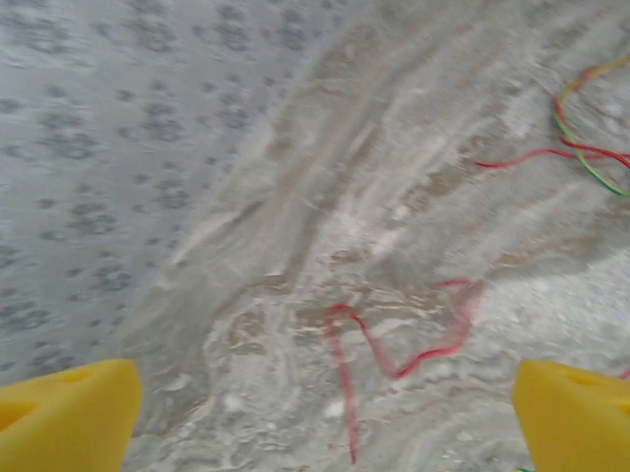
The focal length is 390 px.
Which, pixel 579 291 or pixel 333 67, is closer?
pixel 579 291

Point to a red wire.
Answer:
(404, 370)

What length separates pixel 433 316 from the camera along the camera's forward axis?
1.109ft

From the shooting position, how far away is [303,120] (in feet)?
1.449

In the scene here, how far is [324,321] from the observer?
37.0cm

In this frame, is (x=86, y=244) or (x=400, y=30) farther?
(x=400, y=30)

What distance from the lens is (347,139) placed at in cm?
41.6

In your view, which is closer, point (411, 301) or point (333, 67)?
point (411, 301)

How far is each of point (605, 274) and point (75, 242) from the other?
0.471m

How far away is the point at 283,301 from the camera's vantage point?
0.389 m

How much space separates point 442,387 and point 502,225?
14.9cm

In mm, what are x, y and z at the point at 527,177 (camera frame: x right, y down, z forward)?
(185, -53, 343)

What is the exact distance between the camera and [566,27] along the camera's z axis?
1.205 feet

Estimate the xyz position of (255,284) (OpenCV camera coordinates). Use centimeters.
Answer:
(-6.7, 5.0, 40.5)

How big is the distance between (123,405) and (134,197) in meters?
0.350

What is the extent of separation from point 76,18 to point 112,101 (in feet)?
0.218

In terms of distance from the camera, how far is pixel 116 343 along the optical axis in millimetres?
446

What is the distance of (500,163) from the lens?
35.4cm
